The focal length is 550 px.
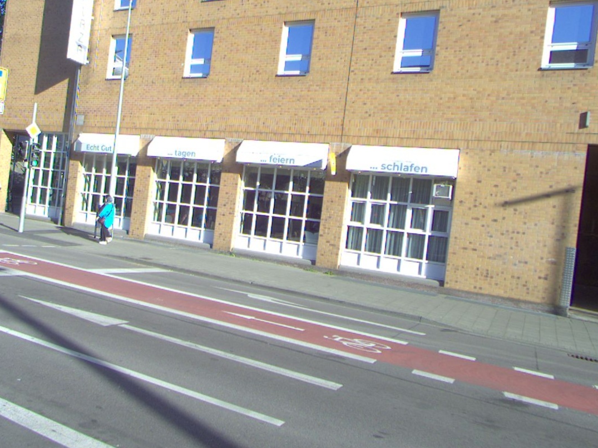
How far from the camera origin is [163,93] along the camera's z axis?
20.4 meters

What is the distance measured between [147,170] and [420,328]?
13109 mm

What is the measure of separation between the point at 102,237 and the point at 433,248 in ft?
34.3

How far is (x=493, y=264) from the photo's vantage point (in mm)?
16072

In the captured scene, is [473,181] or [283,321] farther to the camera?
[473,181]

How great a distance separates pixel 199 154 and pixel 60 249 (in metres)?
6.07

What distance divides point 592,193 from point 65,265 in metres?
25.0

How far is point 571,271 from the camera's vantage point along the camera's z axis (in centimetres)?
1538

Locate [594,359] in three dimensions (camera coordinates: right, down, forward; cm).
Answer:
(520, 232, 1084)

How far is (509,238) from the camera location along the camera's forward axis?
1592 centimetres

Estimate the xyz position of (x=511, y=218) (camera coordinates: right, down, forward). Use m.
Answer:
(5.62, -0.15, 15.95)

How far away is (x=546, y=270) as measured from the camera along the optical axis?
15602 millimetres

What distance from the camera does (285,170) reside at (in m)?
19.1

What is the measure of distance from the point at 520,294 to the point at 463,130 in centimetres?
457

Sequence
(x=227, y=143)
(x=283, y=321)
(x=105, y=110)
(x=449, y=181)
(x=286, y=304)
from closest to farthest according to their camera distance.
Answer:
(x=283, y=321), (x=286, y=304), (x=449, y=181), (x=227, y=143), (x=105, y=110)

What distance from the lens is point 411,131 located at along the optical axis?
17.0m

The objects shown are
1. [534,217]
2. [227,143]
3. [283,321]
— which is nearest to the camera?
[283,321]

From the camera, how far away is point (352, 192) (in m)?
18.1

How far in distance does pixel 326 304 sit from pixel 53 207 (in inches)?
783

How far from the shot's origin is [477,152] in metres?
16.3

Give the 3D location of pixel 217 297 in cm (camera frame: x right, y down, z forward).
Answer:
(-162, 140, 1071)

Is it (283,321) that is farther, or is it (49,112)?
(49,112)

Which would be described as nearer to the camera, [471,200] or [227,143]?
[471,200]
